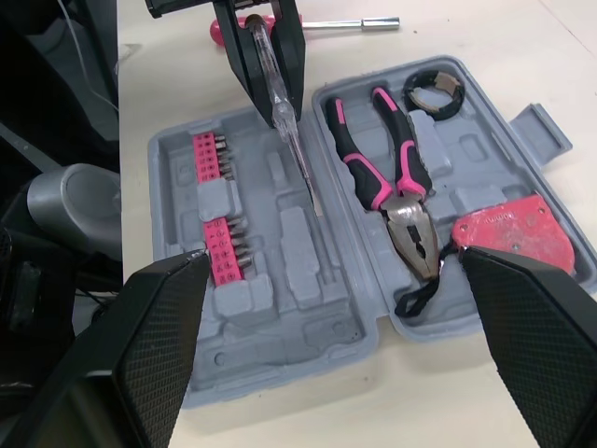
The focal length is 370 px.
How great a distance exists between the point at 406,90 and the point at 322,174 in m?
0.10

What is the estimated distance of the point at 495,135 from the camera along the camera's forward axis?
0.25 m

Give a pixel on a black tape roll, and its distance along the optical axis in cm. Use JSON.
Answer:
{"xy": [437, 91], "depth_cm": 28.4}

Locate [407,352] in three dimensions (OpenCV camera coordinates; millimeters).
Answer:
(59, 69, 202)

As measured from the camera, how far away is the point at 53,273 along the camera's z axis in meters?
0.32

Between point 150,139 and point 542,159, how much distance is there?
277 millimetres

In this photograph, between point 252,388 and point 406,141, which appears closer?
point 252,388

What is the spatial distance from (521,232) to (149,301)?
208 millimetres

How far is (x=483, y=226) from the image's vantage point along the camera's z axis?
213 millimetres

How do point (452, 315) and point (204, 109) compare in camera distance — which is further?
point (204, 109)

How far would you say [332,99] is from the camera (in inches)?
10.91

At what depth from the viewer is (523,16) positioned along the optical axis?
12.93 inches

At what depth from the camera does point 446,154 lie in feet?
0.81

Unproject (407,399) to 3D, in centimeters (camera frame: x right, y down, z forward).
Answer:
(5.6, 9.1, 19.2)

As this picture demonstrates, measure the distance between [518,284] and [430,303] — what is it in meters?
0.14

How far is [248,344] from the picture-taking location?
0.694 feet

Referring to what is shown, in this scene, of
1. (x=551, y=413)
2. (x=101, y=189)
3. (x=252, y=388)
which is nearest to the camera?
(x=551, y=413)

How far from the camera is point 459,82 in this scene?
275mm
